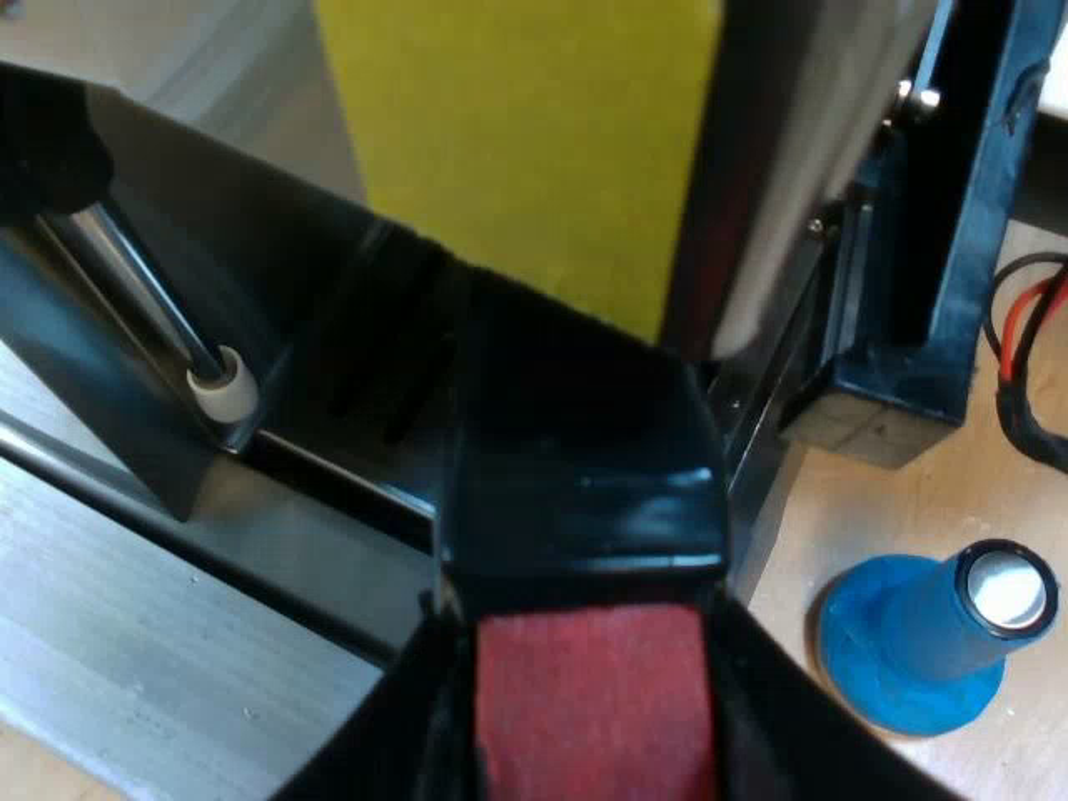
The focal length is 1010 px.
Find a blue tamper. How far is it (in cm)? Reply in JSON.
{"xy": [926, 643], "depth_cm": 25.4}
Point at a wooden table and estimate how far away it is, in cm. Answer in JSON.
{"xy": [801, 551], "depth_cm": 30.8}
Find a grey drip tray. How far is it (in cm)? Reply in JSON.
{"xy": [151, 618], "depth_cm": 24.3}
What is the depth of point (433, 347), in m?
0.268
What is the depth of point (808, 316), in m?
0.277
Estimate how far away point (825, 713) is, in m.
0.077
